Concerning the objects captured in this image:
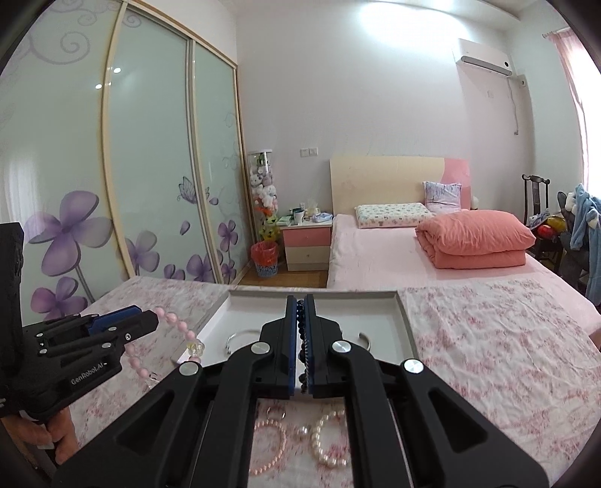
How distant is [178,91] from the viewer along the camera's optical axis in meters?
1.220

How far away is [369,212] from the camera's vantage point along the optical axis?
6.254 ft

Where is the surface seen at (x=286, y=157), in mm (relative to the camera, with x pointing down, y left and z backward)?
(-884, 136, -2254)

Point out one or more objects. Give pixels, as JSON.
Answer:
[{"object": "dark bead bracelet", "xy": [300, 319]}, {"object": "pink bracelet", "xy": [182, 326]}, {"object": "silver bangle", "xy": [235, 342]}, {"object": "cloth", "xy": [488, 356]}, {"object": "pink bead strand", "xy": [269, 451]}]

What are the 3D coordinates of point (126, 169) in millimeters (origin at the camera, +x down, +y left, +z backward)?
(-385, 899, -909)

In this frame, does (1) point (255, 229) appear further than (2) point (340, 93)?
Yes

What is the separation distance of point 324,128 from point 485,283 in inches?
83.24

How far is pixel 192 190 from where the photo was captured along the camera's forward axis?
1514mm

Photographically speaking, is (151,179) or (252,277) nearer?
(151,179)

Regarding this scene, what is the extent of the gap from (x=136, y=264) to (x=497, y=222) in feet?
6.540

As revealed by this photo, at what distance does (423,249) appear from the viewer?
132.7 cm

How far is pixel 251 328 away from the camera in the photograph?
1.231 ft

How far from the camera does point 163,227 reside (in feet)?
4.047

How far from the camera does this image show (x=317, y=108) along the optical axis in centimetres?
204.0

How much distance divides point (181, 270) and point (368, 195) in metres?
1.761

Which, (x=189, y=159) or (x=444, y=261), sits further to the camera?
(x=189, y=159)

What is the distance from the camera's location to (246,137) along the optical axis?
2.246 metres

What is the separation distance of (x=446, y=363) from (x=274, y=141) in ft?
7.773
